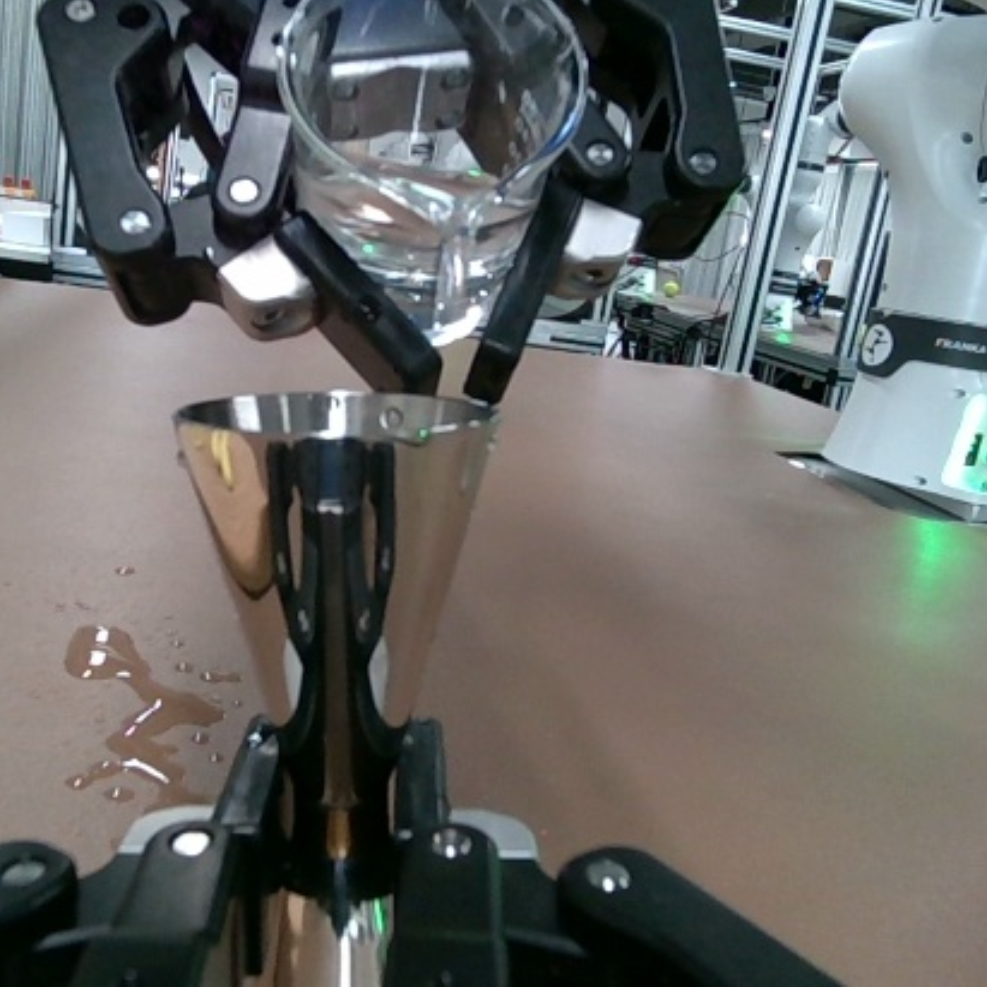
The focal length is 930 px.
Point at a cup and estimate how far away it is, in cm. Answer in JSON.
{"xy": [428, 73], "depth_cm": 19.6}
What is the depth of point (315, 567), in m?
0.115
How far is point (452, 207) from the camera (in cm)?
19.1
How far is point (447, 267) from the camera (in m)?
0.194
